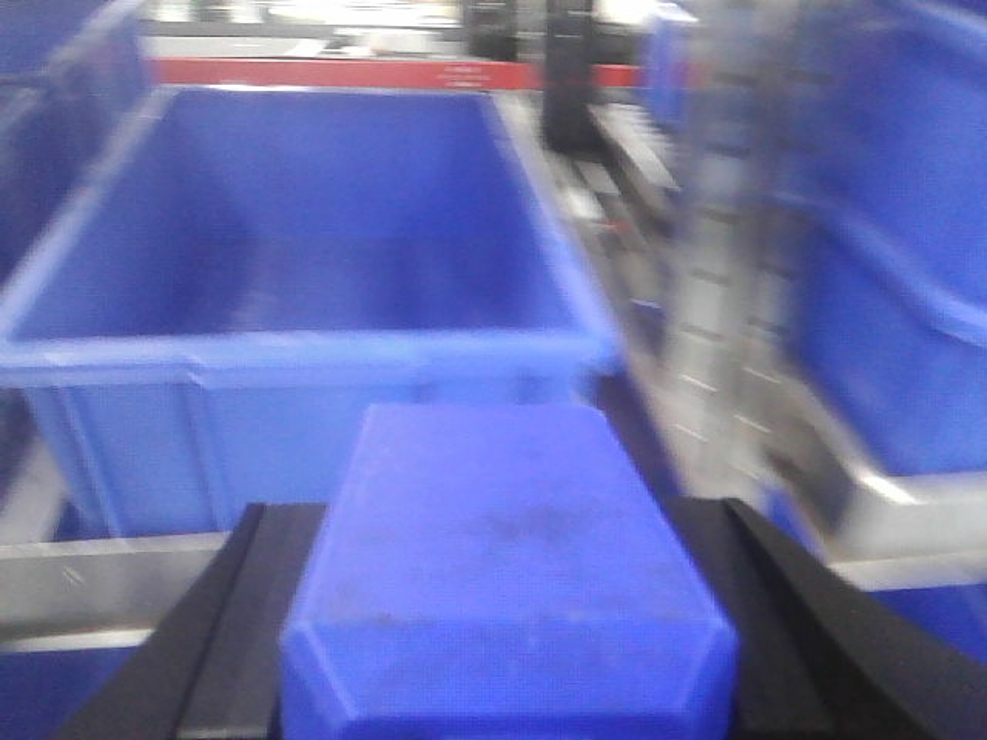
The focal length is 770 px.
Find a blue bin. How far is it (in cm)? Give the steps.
Position in the image: (501, 586)
Edge pixels: (306, 572), (697, 572)
Size in the image = 697 − 306 = 391 px
True size ≈ 3.9 cm
Distance from the camera = focal length × true size / size in the image = 770 × 3.9 / 391 = 7.7 cm
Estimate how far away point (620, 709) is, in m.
0.066
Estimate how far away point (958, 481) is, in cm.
56.1
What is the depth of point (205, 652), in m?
0.079
